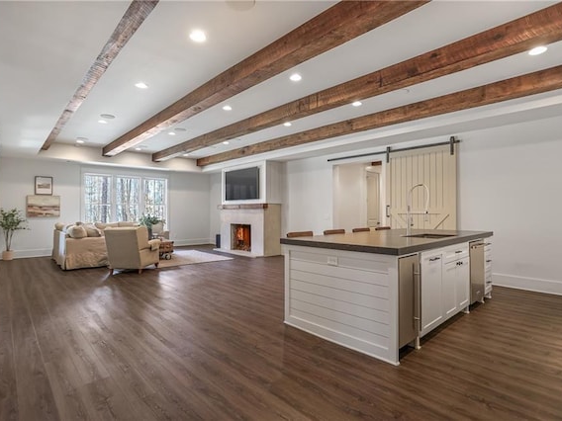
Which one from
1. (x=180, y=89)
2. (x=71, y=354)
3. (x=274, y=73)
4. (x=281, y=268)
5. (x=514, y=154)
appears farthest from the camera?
(x=281, y=268)

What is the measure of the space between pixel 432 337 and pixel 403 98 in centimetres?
323

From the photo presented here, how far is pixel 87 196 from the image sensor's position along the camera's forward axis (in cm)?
904

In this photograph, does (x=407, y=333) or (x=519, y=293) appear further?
(x=519, y=293)

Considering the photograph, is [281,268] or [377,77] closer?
[377,77]

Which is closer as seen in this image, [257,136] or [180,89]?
[180,89]

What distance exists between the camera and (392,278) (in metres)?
2.49

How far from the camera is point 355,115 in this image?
209 inches

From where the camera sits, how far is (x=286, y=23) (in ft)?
8.71

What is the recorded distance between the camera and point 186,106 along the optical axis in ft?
14.1

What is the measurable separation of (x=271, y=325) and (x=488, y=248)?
3208mm

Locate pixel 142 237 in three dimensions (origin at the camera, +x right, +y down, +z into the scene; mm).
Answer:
(-2729, 539, 5979)

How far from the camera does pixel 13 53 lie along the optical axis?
2948 millimetres

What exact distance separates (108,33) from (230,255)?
6.64m

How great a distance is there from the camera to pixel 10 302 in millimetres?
4017

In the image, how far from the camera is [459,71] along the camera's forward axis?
341 centimetres

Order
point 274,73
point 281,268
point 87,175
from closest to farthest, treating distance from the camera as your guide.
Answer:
point 274,73 → point 281,268 → point 87,175

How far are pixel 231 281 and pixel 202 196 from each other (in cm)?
672

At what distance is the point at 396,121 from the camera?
498 centimetres

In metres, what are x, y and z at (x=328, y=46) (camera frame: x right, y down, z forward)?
(0.41, -1.41, 2.66)

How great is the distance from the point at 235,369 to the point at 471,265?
3.09 m

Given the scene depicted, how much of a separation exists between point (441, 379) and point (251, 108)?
4.27 meters

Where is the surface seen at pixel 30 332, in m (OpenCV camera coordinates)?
(-2.55, 1.24, 3.04)
